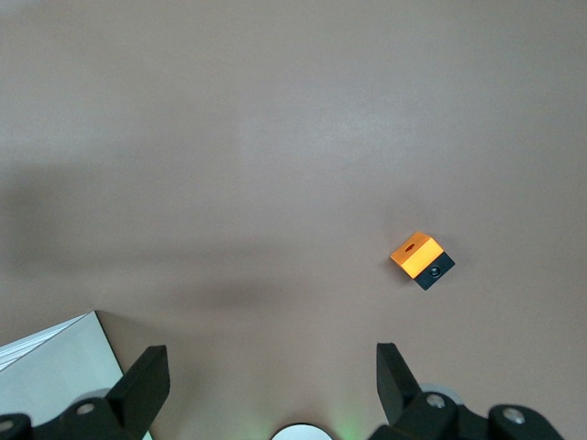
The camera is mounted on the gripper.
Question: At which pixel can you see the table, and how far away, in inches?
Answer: (274,137), 25.7 inches

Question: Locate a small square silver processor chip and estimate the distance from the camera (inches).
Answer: This image doesn't seem to have a small square silver processor chip in it.

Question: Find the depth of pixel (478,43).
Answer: 24.7 inches

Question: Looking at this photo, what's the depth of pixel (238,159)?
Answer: 25.9 inches

